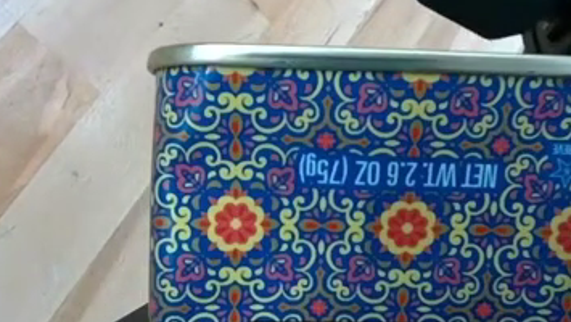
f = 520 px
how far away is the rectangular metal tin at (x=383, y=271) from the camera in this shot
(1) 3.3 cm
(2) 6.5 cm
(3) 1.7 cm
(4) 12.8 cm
2
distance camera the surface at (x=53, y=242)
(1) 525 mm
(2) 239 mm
2
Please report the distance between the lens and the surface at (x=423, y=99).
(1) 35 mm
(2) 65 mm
2
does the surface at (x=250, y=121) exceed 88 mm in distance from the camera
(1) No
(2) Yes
1
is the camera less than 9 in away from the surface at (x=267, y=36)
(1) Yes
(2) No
2
